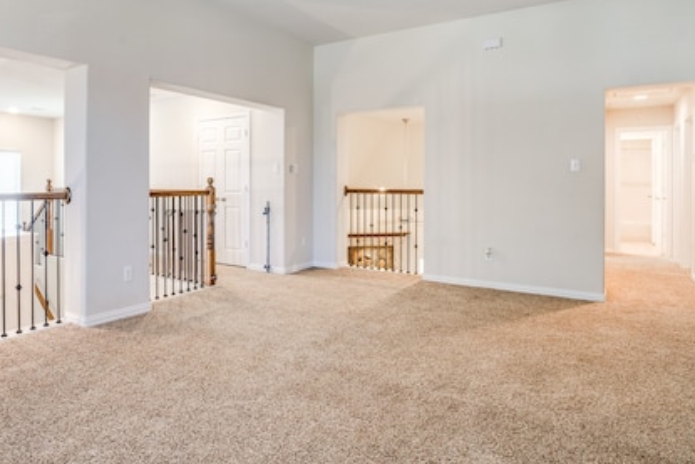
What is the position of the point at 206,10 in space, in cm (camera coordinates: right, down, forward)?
(-145, -227, 458)

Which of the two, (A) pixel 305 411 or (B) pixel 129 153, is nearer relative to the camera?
(A) pixel 305 411

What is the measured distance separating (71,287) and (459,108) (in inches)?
175

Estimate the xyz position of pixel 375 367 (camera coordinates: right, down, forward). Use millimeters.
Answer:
(154, 847, 3186)

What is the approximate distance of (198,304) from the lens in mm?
4544

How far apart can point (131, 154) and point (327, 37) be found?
322 cm

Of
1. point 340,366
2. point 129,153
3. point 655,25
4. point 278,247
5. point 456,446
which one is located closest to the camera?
point 456,446

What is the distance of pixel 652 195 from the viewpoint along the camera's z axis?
387 inches

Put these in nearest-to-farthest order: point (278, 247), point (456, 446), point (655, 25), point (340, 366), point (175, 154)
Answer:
point (456, 446) < point (340, 366) < point (655, 25) < point (278, 247) < point (175, 154)

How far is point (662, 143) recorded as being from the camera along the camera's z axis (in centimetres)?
916

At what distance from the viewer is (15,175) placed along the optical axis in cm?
891

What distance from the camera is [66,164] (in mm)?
3640

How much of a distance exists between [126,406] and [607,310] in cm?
428

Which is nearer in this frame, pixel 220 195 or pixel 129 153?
pixel 129 153

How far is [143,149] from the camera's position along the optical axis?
13.2 ft

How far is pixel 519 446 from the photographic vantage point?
2.36 metres

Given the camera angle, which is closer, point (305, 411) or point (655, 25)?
point (305, 411)

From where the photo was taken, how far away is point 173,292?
4966 millimetres

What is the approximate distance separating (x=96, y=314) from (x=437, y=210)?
3.88m

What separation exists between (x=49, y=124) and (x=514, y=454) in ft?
34.5

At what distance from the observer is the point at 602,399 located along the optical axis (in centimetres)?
293

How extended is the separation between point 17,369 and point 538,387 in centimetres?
315

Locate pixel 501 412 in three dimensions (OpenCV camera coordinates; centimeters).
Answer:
(76, 91, 268)
